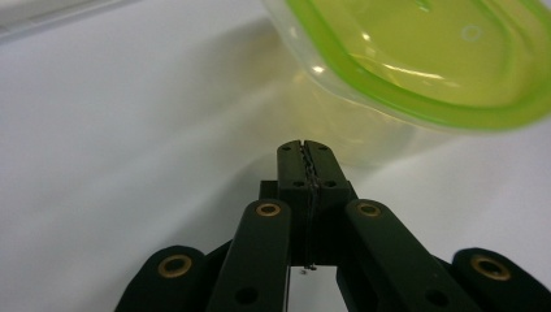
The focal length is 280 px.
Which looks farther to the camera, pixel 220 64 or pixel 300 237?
pixel 220 64

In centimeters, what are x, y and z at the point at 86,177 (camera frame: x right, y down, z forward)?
(-7.3, 0.8, 10.8)

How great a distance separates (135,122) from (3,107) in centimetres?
5.1

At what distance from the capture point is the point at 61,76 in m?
0.12

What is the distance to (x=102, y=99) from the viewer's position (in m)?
0.12

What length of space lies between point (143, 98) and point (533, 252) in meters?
0.20

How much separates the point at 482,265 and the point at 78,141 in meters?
0.14

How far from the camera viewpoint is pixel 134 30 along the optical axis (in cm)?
14.5

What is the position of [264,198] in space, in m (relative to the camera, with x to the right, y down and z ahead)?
(-0.003, 0.012, 0.082)

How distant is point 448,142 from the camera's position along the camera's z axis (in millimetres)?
152

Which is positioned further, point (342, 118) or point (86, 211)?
point (342, 118)

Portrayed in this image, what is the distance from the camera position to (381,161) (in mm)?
134

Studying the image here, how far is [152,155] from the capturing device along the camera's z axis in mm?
117

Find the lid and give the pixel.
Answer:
[417, 59]

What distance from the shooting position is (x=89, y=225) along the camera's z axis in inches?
3.98

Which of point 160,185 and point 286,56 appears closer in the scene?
point 160,185

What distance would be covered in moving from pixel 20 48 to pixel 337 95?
0.493 feet

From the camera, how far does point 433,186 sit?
13.7 cm
